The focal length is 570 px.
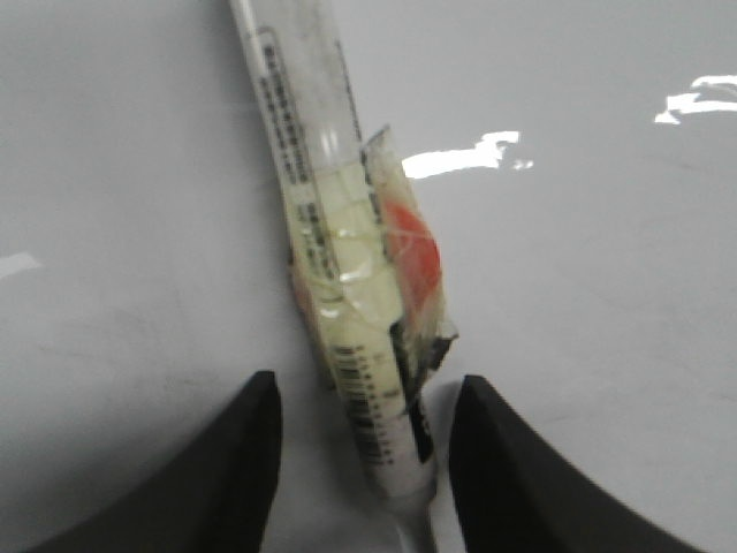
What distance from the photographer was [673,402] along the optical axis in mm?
137

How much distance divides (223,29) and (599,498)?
9.9cm

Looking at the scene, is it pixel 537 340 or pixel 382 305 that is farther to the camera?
pixel 537 340

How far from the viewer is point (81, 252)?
0.367 feet

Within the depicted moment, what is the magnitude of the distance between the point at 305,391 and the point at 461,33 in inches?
3.17

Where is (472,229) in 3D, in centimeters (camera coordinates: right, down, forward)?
(2.2, -0.5, 12.1)

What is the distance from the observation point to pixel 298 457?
0.416 feet

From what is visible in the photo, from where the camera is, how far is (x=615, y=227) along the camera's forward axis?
0.13 m

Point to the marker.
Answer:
[347, 289]

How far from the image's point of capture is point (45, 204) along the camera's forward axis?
0.358ft

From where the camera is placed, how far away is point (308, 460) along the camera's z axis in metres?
0.13

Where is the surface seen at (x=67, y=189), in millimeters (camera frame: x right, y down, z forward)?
(-58, -12, 109)

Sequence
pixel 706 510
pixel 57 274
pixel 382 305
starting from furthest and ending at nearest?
pixel 706 510 > pixel 57 274 > pixel 382 305

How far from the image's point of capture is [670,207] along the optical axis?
126 mm

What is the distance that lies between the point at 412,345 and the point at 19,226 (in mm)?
78

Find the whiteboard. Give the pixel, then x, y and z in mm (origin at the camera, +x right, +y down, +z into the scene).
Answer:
(599, 300), at (52, 11, 129)

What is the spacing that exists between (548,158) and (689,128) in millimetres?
32

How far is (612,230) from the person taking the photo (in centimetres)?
12.6

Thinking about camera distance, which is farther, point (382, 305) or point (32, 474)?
point (32, 474)
